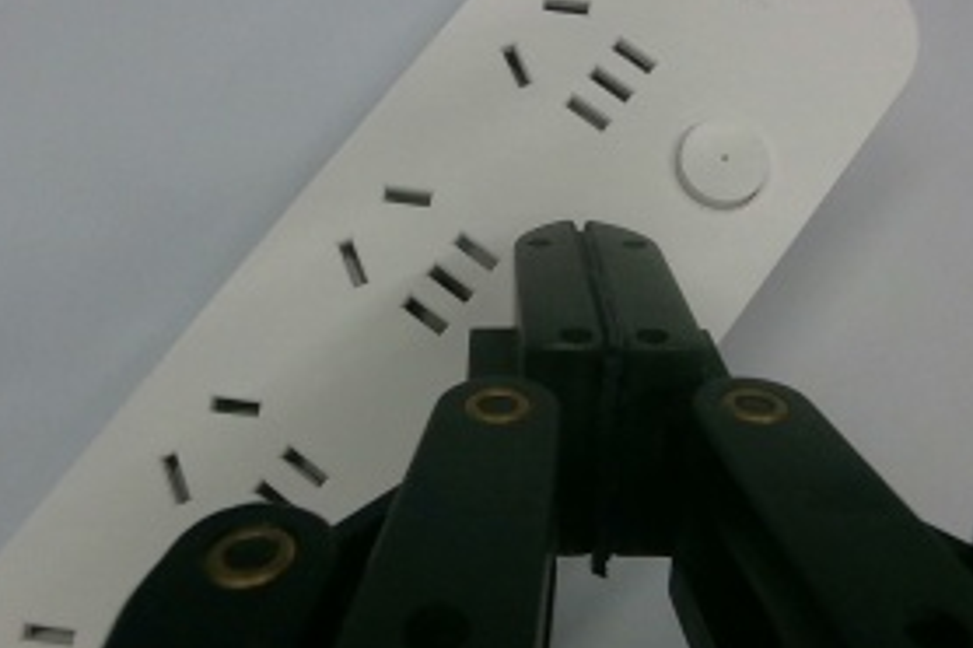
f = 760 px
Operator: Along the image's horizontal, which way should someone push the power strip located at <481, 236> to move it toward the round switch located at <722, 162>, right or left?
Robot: Right.
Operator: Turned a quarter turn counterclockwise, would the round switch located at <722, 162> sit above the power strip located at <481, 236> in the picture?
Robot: Yes.
